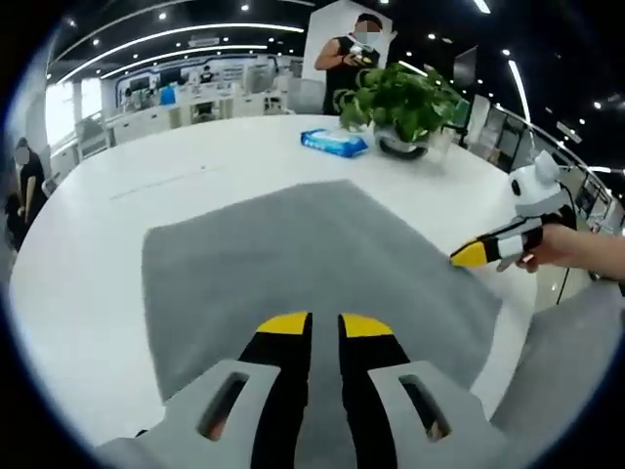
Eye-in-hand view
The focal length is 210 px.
Tell me how far into the scene pixel (183, 106) sits, measured from the camera.
Answer:
2029 millimetres
Can you estimate how far pixel (290, 115) is from pixel (446, 310)?
Answer:
1137 millimetres
Which one is closer to the lens, pixel (446, 310) or pixel (193, 236), in this image?
Answer:
Pixel (446, 310)
Which one is more in the foreground, pixel (290, 115) or pixel (340, 167)?
Answer:
Pixel (340, 167)
depth check: pixel (444, 188) beyond pixel (231, 250)?
Answer:
Yes
Give me the direct distance from pixel (193, 236) to pixel (340, 167).
Answer:
346 millimetres
